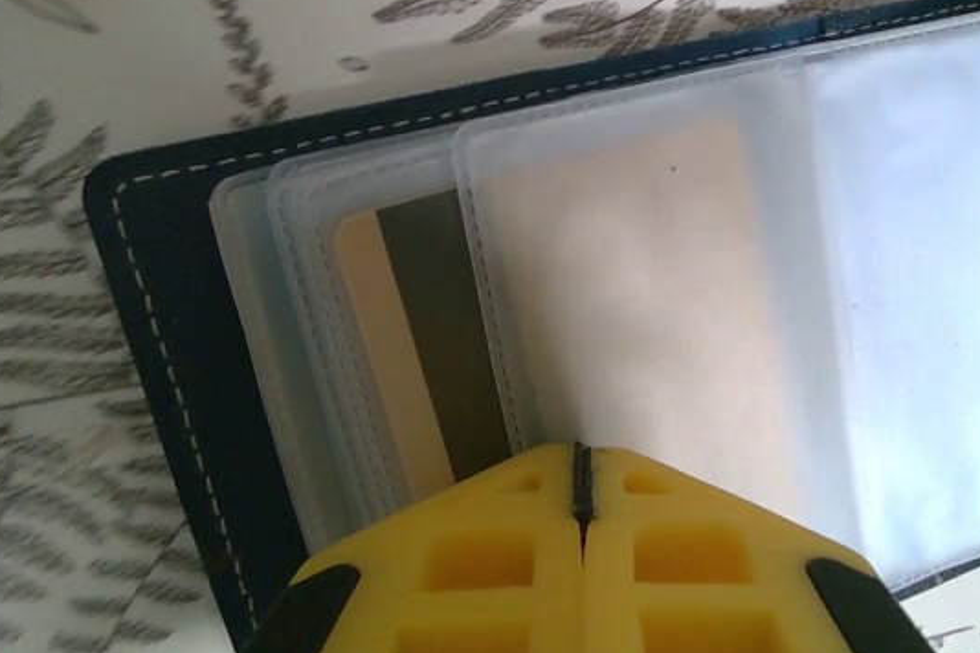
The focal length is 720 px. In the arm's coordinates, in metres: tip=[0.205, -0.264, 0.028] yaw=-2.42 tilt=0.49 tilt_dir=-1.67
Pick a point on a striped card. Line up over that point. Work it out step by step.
Striped card: pixel (415, 332)
Spot straight below the gripper: (544, 439)
Offset right in the picture ≈ -0.018 m
Offset up in the picture ≈ 0.021 m
Picture right, in the arm's axes = (cos(yaw), sin(yaw)) = (cos(-2.42), sin(-2.42)) = (-0.751, -0.661)
Picture up, in the arm's axes = (-sin(yaw), cos(yaw)) = (0.661, -0.751)
Move = offset right × picture right + offset up × picture up = -0.018 × (-0.751, -0.661) + 0.021 × (0.661, -0.751) = (0.027, -0.004) m
New position = tip + move = (0.205, -0.264) + (0.027, -0.004) = (0.232, -0.268) m
Length of the move = √(0.027² + (-0.004)²) = 0.027 m
Lined up to begin with (within 0.02 m)? 0.027 ≥ 0.02, so no
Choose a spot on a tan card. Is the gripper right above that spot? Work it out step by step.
Tan card: pixel (617, 314)
Spot straight below the gripper: (544, 439)
Offset right in the picture ≈ 0.007 m
Offset up in the picture ≈ 0.022 m
Picture right, in the arm's axes = (cos(yaw), sin(yaw)) = (cos(-2.42), sin(-2.42)) = (-0.751, -0.661)
Picture up, in the arm's axes = (-sin(yaw), cos(yaw)) = (0.661, -0.751)
Move = offset right × picture right + offset up × picture up = 0.007 × (-0.751, -0.661) + 0.022 × (0.661, -0.751) = (0.009, -0.021) m
New position = tip + move = (0.205, -0.264) + (0.009, -0.021) = (0.214, -0.285) m
Length of the move = √(0.009² + (-0.021)²) = 0.023 m
Lined up (within 0.02 m)? 0.023 ≥ 0.02, so no
